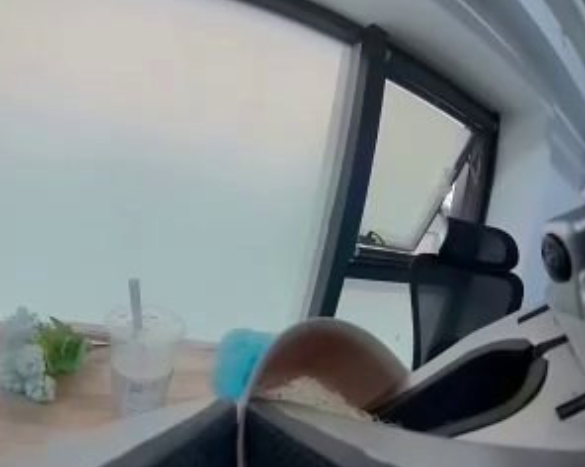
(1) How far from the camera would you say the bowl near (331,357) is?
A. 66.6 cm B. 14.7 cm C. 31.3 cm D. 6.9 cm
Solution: B
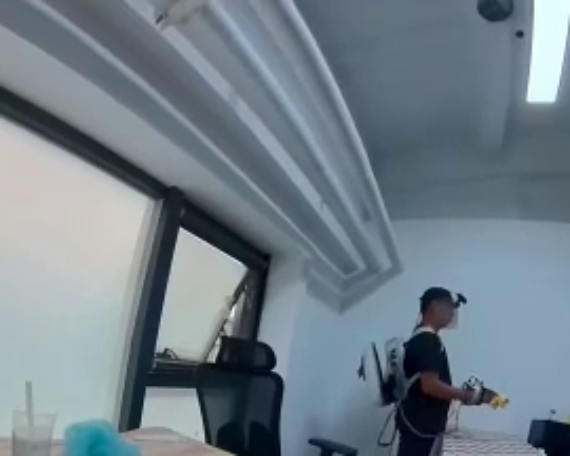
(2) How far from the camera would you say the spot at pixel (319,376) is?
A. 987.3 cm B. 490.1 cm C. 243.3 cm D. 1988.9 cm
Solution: C
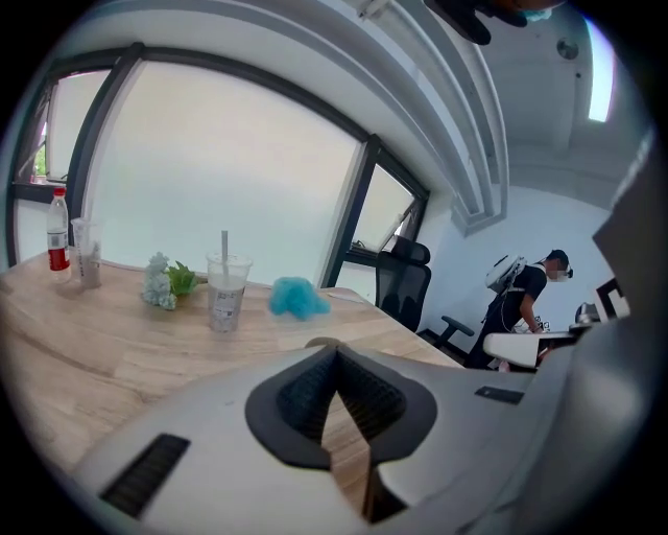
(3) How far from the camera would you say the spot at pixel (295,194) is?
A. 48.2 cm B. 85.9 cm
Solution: B
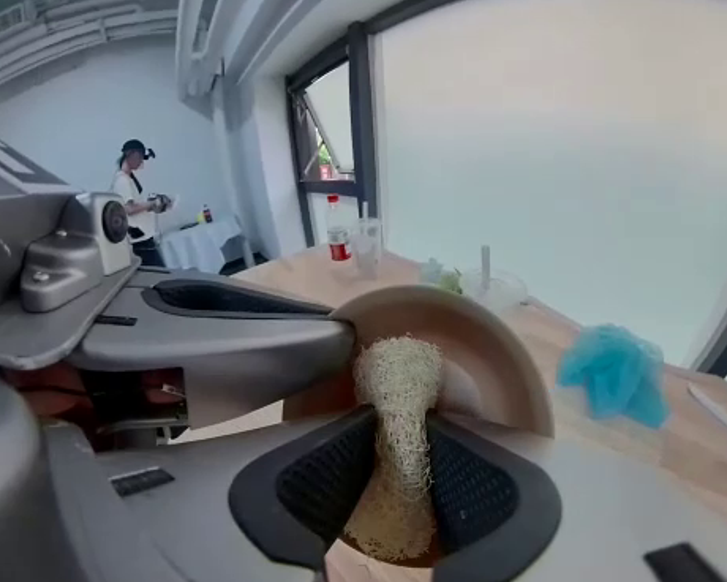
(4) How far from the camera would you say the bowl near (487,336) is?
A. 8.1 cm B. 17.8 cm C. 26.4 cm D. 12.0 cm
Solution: A
